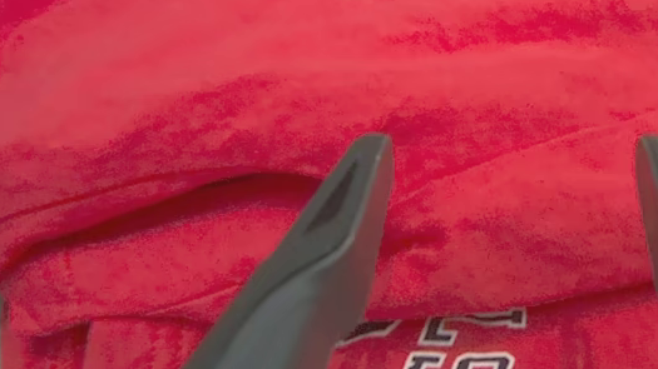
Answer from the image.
At what distance from the camera does the spot at pixel (375, 364) appear?
0.136 meters

At what distance from the camera does the red shorts located at (495, 65) appear?
0.135 meters

At what distance from the camera does the spot at pixel (385, 24) appear?
0.151 meters

At what distance from the camera does the spot at pixel (587, 205) appear?
0.122 meters

At what distance from the camera does the spot at pixel (158, 257) appear?
0.141 meters

